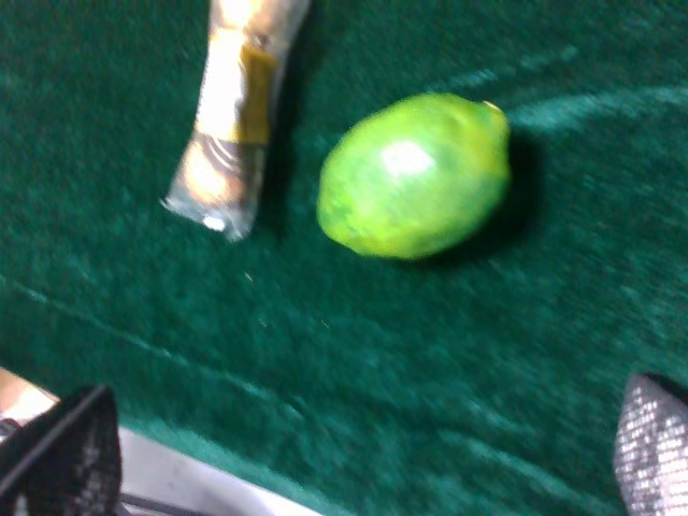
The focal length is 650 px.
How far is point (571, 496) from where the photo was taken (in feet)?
1.06

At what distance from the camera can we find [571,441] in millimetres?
317

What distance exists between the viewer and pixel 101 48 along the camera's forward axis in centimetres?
34.4

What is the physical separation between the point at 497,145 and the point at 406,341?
0.387 ft

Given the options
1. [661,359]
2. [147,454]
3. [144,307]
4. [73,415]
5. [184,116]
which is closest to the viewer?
[73,415]

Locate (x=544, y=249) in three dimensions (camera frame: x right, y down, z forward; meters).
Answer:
(0.093, -0.006, 0.300)

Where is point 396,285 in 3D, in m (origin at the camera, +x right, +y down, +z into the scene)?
(0.027, 0.012, 0.325)

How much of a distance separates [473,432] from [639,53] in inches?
7.56

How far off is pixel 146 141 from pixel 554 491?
27.6 centimetres

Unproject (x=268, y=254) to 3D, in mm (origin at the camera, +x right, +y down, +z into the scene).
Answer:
(-39, -4, 341)

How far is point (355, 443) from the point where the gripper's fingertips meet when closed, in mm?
242

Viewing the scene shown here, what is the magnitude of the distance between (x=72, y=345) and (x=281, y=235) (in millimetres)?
155

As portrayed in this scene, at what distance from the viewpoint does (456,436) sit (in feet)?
1.10

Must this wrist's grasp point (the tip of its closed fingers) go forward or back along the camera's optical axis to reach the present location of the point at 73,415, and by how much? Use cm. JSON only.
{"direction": "back", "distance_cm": 1.8}

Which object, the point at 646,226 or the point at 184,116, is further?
the point at 184,116

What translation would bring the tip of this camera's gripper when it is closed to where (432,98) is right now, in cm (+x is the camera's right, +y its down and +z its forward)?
(3.1, -9.6, 13.8)

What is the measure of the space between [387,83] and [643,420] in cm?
22.5

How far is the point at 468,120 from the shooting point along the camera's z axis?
0.25 metres

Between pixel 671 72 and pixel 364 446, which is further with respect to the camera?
pixel 364 446

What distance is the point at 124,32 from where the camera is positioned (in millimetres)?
338

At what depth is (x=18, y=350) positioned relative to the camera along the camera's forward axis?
1.328ft

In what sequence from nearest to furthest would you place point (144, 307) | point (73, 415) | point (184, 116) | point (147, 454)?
point (73, 415) → point (184, 116) → point (144, 307) → point (147, 454)

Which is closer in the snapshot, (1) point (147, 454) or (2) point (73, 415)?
(2) point (73, 415)

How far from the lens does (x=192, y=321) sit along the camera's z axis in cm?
36.4

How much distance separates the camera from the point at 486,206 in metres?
0.26

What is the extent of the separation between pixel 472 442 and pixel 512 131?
156 millimetres

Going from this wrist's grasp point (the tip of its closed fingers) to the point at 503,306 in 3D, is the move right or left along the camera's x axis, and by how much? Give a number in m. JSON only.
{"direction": "right", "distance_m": 0.073}
